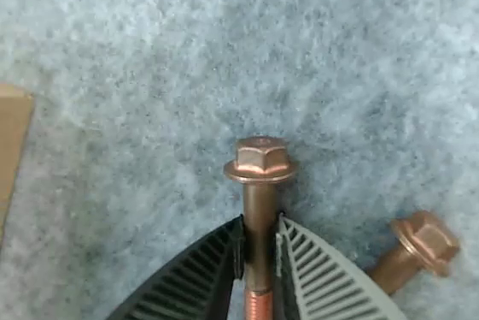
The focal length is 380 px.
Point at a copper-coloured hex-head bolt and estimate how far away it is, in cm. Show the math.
Position in the image: (428, 246)
Endpoints: (378, 261), (454, 236)
Apparent size = √((454 − 378)² + (261 − 236)²) = 80 px
Real size ≈ 2.3 cm
Depth = focal length × real size ÷ apparent size = 380 × 2.3 ÷ 80 = 10.9 cm
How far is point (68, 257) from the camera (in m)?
0.135
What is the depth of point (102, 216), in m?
0.129
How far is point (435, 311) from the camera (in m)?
0.124
